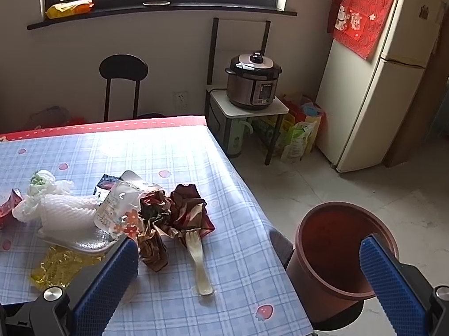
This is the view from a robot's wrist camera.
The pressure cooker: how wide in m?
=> 0.26 m.
